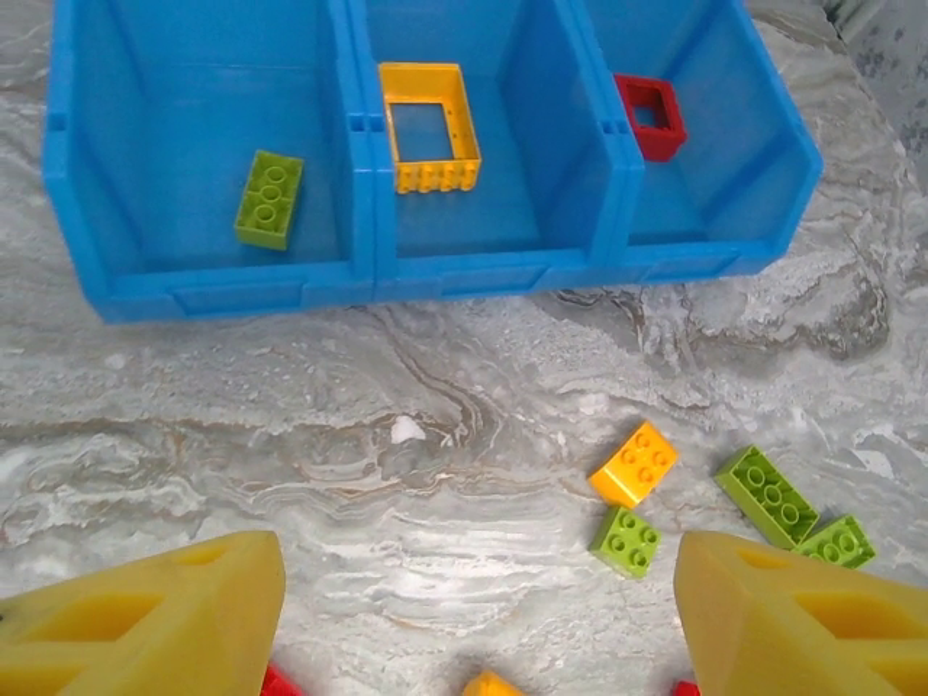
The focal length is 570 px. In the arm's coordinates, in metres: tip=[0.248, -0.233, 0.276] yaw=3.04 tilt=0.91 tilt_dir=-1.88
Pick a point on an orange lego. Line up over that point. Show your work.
Orange lego: at (645, 457)
Where the gripper would land: (364, 599)
Error right in the image: about 0.174 m
Error up in the image: about 0.086 m
Image right, in the arm's axes = (cos(yaw), sin(yaw)) = (cos(3.04), sin(3.04)) = (-0.995, 0.101)
Image up, in the arm's axes = (-sin(yaw), cos(yaw)) = (-0.101, -0.995)
Move = error right * image right + error up * image up = 0.174 * (-0.995, 0.101) + 0.086 * (-0.101, -0.995) = (-0.182, -0.068) m
New position = tip + move = (0.248, -0.233) + (-0.182, -0.068) = (0.066, -0.301) m
Distance to move = sqrt((-0.182)^2 + (-0.068)^2) = 0.194 m
Lined up already (within 0.02 m)? 0.194 >= 0.02, so no
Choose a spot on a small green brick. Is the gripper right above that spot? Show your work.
Small green brick: at (627, 540)
Where the gripper would land: (364, 599)
Error right in the image: about 0.155 m
Error up in the image: about 0.034 m
Image right, in the arm's axes = (cos(yaw), sin(yaw)) = (cos(3.04), sin(3.04)) = (-0.995, 0.101)
Image up, in the arm's axes = (-sin(yaw), cos(yaw)) = (-0.101, -0.995)
Move = error right * image right + error up * image up = 0.155 * (-0.995, 0.101) + 0.034 * (-0.101, -0.995) = (-0.158, -0.018) m
New position = tip + move = (0.248, -0.233) + (-0.158, -0.018) = (0.090, -0.251) m
Distance to move = sqrt((-0.158)^2 + (-0.018)^2) = 0.159 m
Lined up (within 0.02 m)? 0.159 >= 0.02, so no
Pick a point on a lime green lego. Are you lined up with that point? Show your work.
Lime green lego: at (268, 202)
Where the gripper would land: (364, 599)
Error right in the image: about -0.085 m
Error up in the image: about 0.238 m
Image right, in the arm's axes = (cos(yaw), sin(yaw)) = (cos(3.04), sin(3.04)) = (-0.995, 0.101)
Image up, in the arm's axes = (-sin(yaw), cos(yaw)) = (-0.101, -0.995)
Move = error right * image right + error up * image up = -0.085 * (-0.995, 0.101) + 0.238 * (-0.101, -0.995) = (0.061, -0.245) m
New position = tip + move = (0.248, -0.233) + (0.061, -0.245) = (0.309, -0.478) m
Distance to move = sqrt(0.061^2 + (-0.245)^2) = 0.252 m
Lined up (within 0.02 m)? 0.252 >= 0.02, so no
